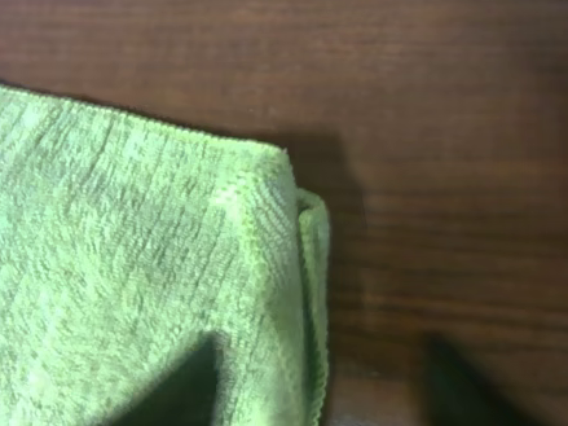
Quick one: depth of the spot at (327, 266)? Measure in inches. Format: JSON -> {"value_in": 5.2}
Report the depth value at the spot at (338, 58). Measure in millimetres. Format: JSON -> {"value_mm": 145}
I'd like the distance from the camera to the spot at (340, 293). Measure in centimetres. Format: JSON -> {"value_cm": 12.9}
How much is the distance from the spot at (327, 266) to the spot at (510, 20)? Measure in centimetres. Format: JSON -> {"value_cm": 10.3}
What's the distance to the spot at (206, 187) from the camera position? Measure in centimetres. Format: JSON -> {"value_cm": 14.2}
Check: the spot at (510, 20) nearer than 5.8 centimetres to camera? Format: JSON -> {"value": false}
